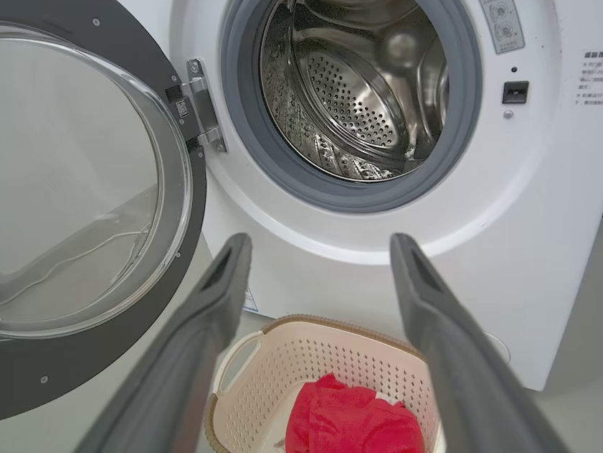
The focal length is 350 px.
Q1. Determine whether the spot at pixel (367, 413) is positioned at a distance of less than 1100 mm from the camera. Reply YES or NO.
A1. YES

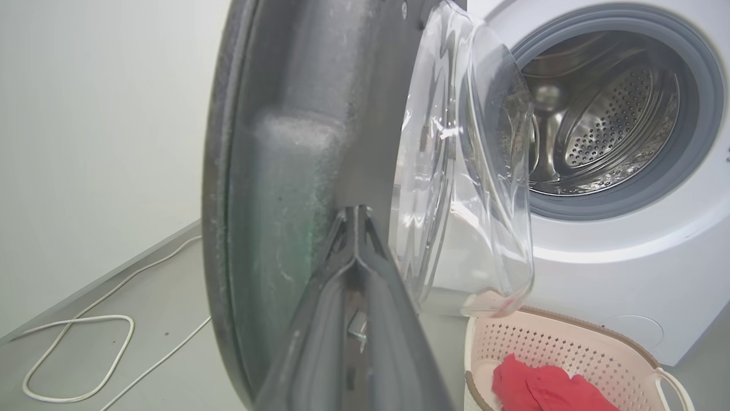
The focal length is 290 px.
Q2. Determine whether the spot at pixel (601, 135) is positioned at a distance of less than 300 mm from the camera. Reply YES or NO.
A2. NO

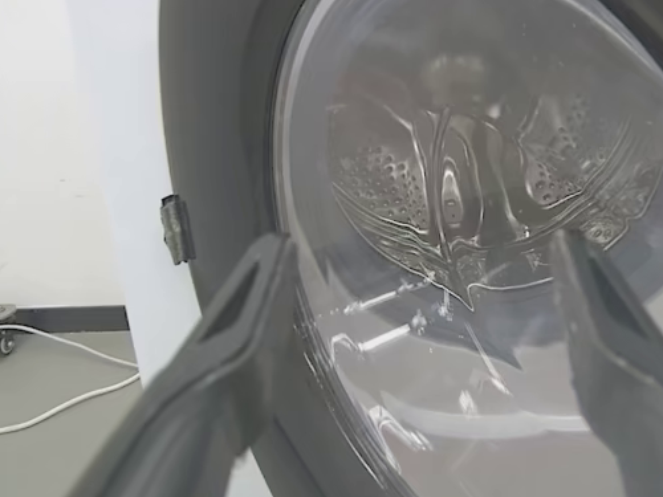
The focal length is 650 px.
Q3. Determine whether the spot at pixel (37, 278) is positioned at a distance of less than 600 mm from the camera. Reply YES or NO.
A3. NO

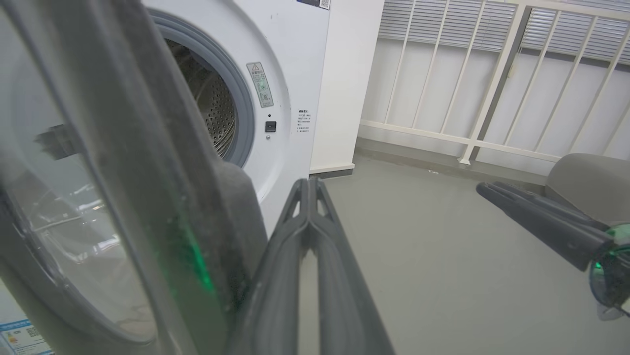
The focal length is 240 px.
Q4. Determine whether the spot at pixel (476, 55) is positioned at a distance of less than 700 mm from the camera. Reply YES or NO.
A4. NO

